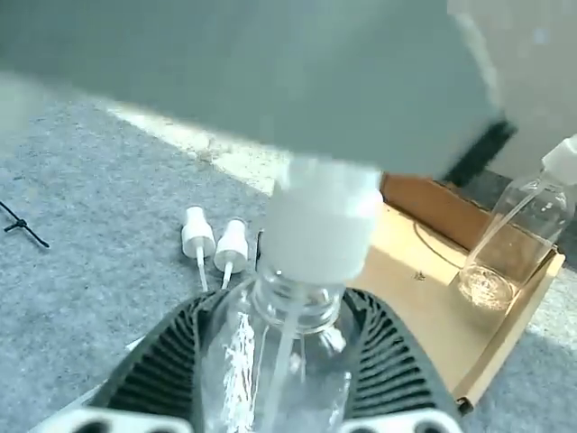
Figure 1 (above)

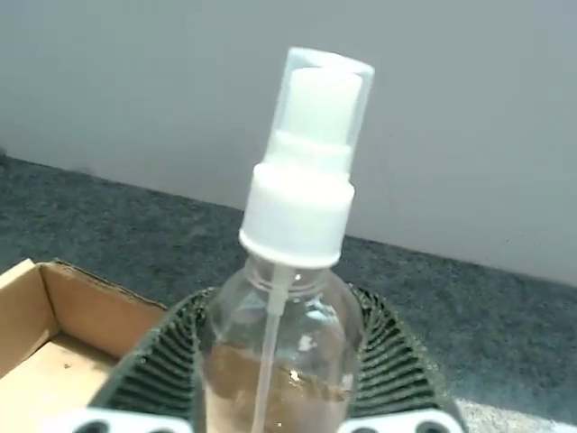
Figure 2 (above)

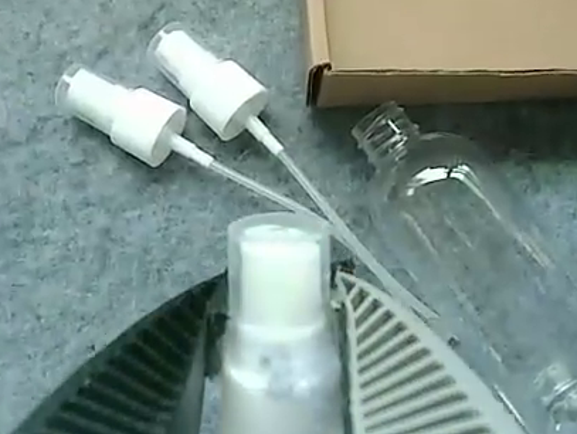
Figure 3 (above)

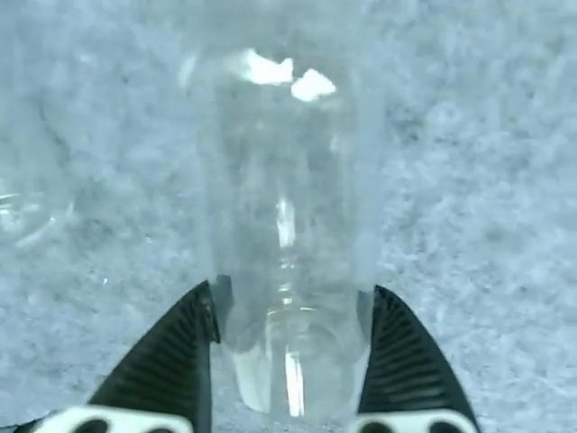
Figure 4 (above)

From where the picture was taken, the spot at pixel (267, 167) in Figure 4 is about 11.5 centimetres away.
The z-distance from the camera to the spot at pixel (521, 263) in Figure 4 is 12.2 centimetres.
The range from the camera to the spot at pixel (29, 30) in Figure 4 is 10.3 centimetres.
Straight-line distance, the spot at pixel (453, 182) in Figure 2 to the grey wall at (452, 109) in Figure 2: 4.6 centimetres.
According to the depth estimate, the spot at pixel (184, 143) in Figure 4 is 11.4 centimetres from the camera.
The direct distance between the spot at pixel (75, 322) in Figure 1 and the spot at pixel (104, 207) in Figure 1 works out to 10.8 centimetres.
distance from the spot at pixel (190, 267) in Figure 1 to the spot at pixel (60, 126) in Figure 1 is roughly 23.1 centimetres
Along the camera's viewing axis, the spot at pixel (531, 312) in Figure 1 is 24.3 centimetres out.
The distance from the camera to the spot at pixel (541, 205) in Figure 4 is 11.1 centimetres.
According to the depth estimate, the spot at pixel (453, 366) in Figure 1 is 25.5 centimetres from the camera.
